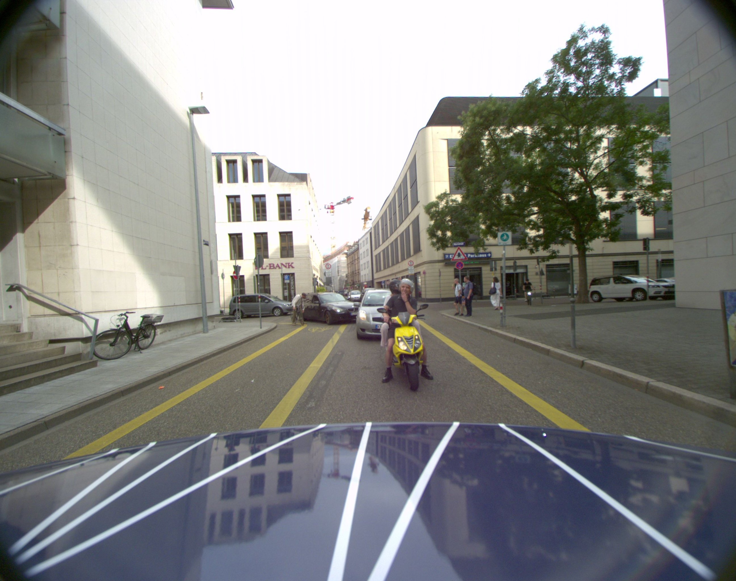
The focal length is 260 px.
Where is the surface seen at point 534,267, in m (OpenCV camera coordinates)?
(17.25, -2.76, 27.04)

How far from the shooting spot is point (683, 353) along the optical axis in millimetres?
4879

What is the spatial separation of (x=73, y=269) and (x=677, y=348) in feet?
41.4

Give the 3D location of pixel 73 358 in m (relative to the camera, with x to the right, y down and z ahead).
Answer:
(-6.49, 1.43, 5.67)

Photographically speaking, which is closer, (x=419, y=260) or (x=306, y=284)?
(x=306, y=284)

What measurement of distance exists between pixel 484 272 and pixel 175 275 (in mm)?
25757

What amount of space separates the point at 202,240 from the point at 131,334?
4944 mm

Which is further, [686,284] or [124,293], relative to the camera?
[686,284]

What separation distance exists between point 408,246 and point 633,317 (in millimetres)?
27386

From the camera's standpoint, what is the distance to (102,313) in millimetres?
6173

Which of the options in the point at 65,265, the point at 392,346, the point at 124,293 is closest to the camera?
the point at 392,346

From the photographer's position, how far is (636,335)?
21.0 ft

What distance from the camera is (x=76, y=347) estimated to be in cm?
568

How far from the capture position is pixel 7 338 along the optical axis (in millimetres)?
5263

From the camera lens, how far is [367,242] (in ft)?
233

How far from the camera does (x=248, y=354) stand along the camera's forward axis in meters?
7.39

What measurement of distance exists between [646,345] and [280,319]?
15.7 m

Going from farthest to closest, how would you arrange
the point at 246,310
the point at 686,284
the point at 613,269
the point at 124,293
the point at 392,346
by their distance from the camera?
the point at 613,269 → the point at 246,310 → the point at 686,284 → the point at 124,293 → the point at 392,346

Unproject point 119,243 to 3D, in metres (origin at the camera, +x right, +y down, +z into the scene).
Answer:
(-6.48, -1.30, 6.69)

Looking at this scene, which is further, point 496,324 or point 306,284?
point 306,284

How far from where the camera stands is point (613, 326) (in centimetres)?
759

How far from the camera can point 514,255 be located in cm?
2684

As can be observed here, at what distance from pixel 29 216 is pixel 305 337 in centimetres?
711
